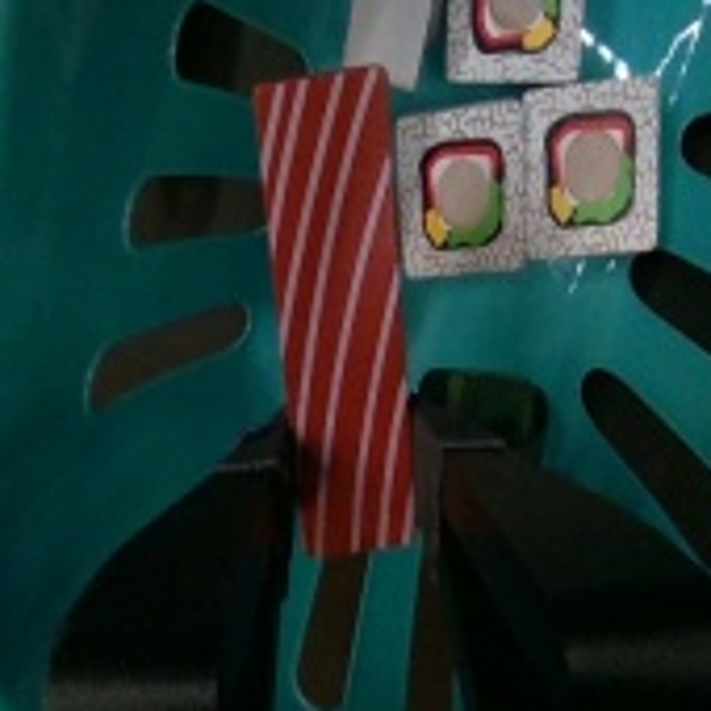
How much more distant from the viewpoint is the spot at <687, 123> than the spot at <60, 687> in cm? around 12.5 cm
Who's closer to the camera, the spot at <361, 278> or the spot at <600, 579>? the spot at <600, 579>
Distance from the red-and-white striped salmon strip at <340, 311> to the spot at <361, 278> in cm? around 0.6 cm
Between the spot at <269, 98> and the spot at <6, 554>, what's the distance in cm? around 8.7 cm
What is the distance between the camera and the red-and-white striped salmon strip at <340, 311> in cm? around 12.7 cm
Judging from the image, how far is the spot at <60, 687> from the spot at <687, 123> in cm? around 19.5 cm
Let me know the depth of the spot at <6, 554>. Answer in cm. around 13.0 cm
